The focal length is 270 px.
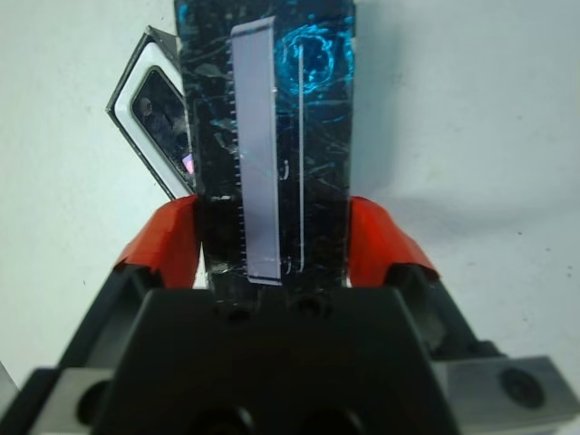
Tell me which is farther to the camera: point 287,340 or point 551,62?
point 551,62

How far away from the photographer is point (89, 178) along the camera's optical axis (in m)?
0.192

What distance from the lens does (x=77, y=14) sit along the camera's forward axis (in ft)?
0.519

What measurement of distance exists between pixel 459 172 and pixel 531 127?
24 mm

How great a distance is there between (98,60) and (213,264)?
147mm

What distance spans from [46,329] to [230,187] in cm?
32.1

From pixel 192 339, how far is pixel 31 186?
0.876 ft

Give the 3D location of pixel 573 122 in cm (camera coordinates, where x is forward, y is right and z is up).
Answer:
(8.2, 9.5, 3.3)

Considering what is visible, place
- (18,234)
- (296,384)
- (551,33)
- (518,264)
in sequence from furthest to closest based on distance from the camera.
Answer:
(18,234), (518,264), (551,33), (296,384)

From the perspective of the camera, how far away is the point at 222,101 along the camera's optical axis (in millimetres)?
95

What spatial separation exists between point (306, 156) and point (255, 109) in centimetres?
2.4

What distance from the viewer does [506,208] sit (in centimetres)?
9.6

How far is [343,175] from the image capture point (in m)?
0.095

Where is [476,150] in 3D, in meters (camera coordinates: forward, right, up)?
(0.095, 0.072, 0.027)

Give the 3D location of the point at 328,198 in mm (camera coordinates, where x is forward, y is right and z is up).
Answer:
(98, 20, 11)

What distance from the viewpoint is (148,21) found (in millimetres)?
138

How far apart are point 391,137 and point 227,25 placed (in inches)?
2.75

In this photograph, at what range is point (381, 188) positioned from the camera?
0.112 meters

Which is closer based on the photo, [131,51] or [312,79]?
[312,79]

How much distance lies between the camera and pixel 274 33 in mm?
86

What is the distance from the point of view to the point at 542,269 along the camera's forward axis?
0.096 metres

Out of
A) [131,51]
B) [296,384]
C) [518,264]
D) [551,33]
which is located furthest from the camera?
[131,51]
